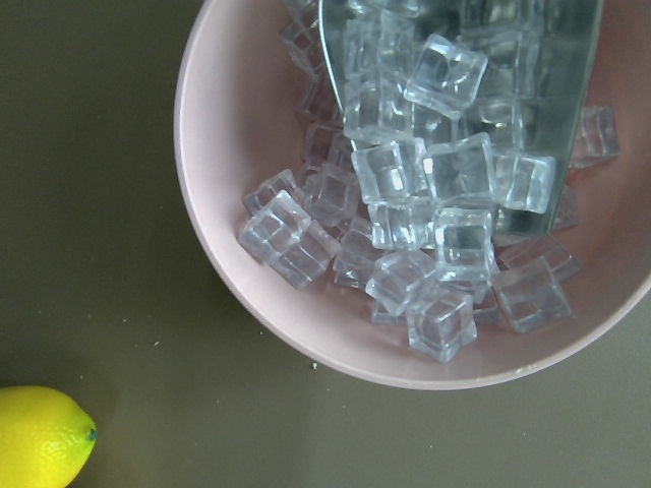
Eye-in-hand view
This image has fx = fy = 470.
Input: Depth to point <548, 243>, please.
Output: About 208 millimetres.
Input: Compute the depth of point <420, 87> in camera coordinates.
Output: Around 181 millimetres.
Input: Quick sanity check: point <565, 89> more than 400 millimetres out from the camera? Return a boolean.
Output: False
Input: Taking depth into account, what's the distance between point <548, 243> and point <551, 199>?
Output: My estimate is 31 millimetres.
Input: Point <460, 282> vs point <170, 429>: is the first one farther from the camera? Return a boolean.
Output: False
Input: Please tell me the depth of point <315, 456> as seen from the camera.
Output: Estimated at 288 millimetres.
